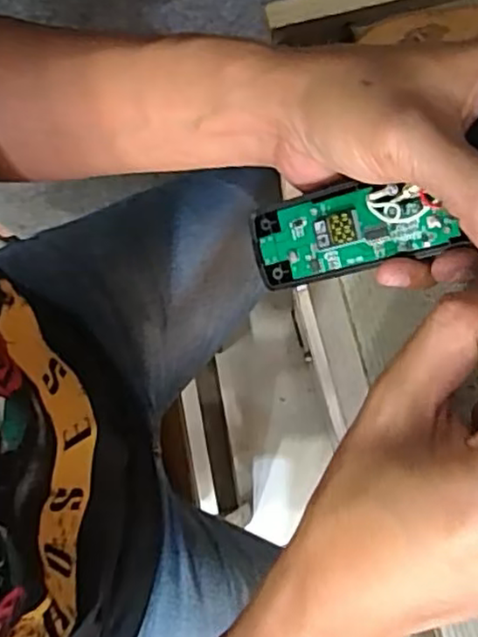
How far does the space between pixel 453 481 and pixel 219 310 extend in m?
0.484

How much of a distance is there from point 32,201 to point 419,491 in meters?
0.886

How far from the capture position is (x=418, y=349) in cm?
20.8

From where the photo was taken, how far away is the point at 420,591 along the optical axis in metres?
0.197

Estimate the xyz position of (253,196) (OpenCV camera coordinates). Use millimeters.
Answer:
(19, -125, 665)

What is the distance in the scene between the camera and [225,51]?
0.873 ft

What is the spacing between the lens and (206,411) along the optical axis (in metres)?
1.025

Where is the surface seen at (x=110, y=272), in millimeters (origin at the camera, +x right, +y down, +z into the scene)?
(-108, -42, 592)

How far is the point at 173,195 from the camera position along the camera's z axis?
25.73 inches

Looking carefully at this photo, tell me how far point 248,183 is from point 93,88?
0.374 m

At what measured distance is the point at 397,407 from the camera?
21.0cm

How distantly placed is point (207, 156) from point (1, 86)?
0.114m

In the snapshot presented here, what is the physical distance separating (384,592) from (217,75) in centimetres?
20.2

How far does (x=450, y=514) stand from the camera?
174 mm

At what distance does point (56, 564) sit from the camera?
0.392 meters

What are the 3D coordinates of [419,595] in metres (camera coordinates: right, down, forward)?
(0.056, 0.084, 0.199)

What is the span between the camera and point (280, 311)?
1173mm
